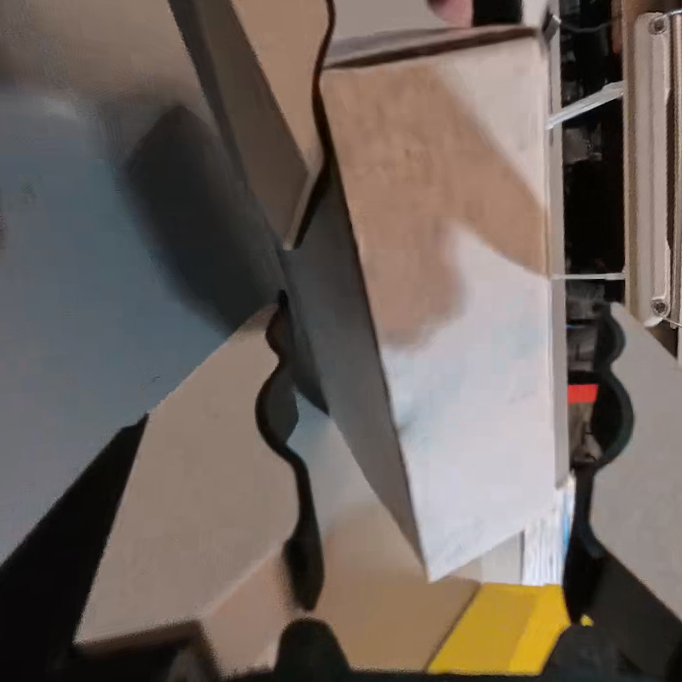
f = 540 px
Do you think pixel <602, 359> or pixel <149, 346> is closer to the camera? Format: JSON -> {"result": "pixel <602, 359>"}
Say how far pixel <483, 322> is from pixel <43, 222>. Answer in cm. Format: JSON -> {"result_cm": 11.8}
If I drew a straight line from pixel <602, 359> to pixel <121, 269>, how long would it be in cm? Format: JSON -> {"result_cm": 14.0}
Which one is closer up, pixel <371, 353> or pixel <43, 222>? Format: JSON -> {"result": "pixel <371, 353>"}
What's farther from the viewpoint: pixel <547, 453> or pixel <483, 322>? Format: JSON -> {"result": "pixel <547, 453>"}
What's the straight distance from pixel <547, 453> over to pixel <371, 353> in cm? Format: JSON -> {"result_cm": 7.5}
